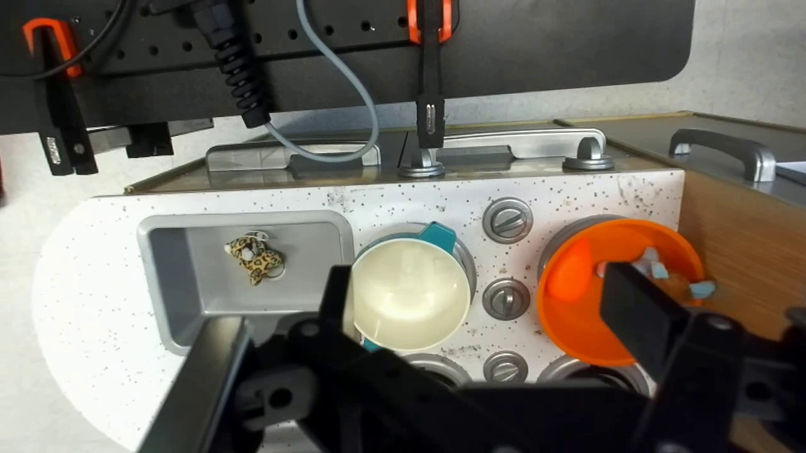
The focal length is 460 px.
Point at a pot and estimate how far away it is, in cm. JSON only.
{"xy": [410, 294], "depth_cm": 50.2}
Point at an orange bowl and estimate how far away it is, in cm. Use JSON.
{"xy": [567, 328], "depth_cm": 47.3}
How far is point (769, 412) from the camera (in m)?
0.104
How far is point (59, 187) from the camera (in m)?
1.191
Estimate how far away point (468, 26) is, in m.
0.317
